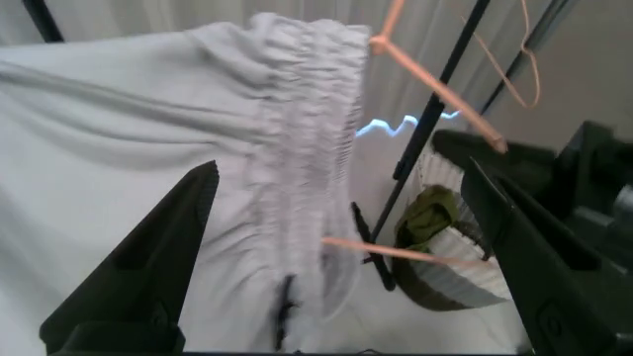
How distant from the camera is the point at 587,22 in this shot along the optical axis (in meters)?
1.23

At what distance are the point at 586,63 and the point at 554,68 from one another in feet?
0.36

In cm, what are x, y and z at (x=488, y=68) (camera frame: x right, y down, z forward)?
(90.5, -57.8, 166.0)

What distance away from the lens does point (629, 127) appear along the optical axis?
1.19 meters

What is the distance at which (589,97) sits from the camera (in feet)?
4.18

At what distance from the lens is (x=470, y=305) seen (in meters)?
1.05

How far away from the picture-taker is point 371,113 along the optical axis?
1696 millimetres

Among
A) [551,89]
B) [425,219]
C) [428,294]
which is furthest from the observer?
[551,89]

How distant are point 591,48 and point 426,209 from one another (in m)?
1.03

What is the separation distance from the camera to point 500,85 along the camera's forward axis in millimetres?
1697

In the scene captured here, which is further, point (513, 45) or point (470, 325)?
point (513, 45)

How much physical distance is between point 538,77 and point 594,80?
20.8cm

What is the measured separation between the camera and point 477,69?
1658 millimetres

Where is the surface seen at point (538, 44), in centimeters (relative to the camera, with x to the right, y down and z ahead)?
(98.0, -58.9, 139.0)

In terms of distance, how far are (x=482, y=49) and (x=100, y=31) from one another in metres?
1.59

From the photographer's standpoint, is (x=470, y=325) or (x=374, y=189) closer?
(x=470, y=325)

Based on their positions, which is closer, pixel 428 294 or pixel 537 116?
pixel 428 294

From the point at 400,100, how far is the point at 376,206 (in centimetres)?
57.9

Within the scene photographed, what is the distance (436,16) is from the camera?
1.30 metres

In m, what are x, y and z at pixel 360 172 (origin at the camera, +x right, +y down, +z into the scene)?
(0.230, -0.035, 1.597)

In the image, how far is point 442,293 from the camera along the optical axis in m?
1.06

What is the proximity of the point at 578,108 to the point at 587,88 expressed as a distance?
0.08 meters

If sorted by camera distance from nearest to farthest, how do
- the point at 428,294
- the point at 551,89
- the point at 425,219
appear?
the point at 425,219 → the point at 428,294 → the point at 551,89
